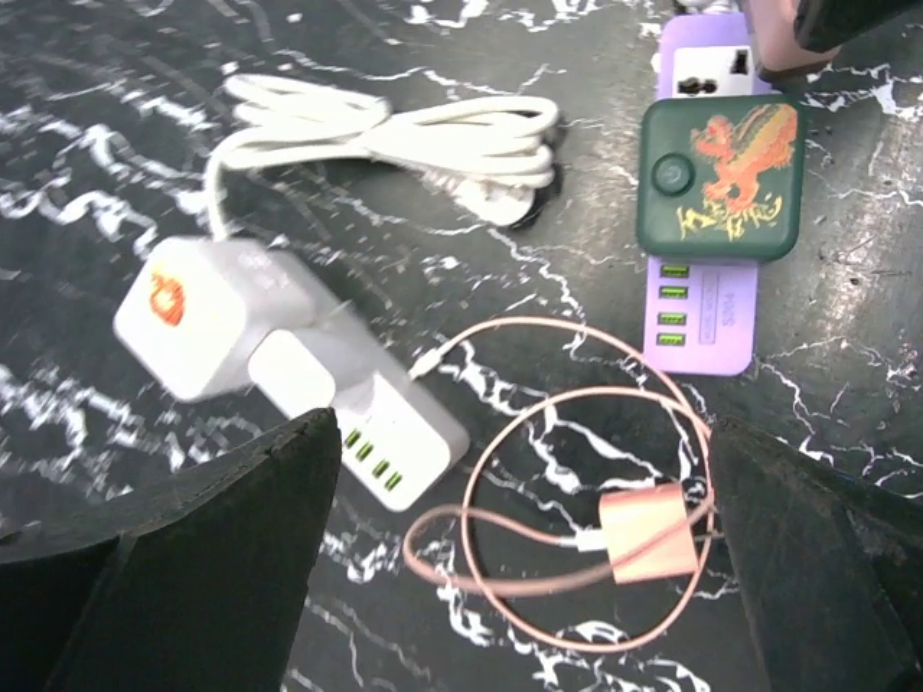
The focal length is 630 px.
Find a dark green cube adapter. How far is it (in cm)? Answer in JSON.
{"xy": [720, 188], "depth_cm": 21.8}
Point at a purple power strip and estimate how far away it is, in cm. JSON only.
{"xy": [698, 291], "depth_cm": 28.2}
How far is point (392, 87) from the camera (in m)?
0.334
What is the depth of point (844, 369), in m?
0.301
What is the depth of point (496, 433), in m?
0.342
